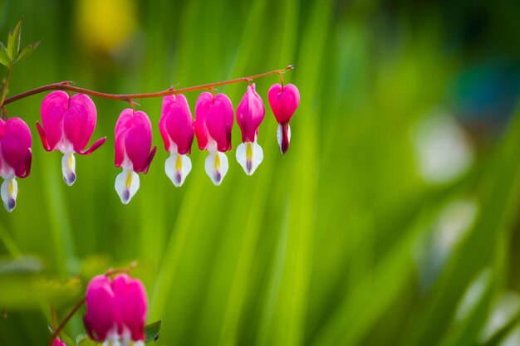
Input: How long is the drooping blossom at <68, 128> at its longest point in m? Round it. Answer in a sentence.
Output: Taking its longest dimension, the drooping blossom at <68, 128> measures about 0.03 m.
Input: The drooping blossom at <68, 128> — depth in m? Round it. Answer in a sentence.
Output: Measured from the camera, the drooping blossom at <68, 128> is 0.33 m away.
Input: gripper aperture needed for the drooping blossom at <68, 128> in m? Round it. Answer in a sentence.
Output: The breadth of the drooping blossom at <68, 128> is about 0.02 m.
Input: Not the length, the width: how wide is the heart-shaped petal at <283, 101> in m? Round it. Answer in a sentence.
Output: In reality, the heart-shaped petal at <283, 101> is 0.01 m wide.
